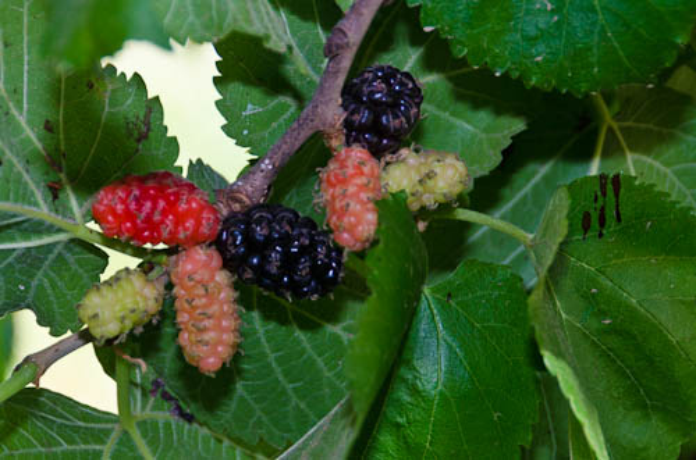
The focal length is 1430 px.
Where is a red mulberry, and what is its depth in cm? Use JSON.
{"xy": [156, 210], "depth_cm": 24.4}
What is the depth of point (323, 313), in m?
0.28
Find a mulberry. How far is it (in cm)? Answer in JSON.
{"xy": [205, 309], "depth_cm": 24.0}
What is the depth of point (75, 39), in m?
0.18
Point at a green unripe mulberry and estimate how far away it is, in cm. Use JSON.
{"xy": [426, 177], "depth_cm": 24.1}
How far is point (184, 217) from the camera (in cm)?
24.3
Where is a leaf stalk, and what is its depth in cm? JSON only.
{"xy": [614, 129], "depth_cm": 30.3}
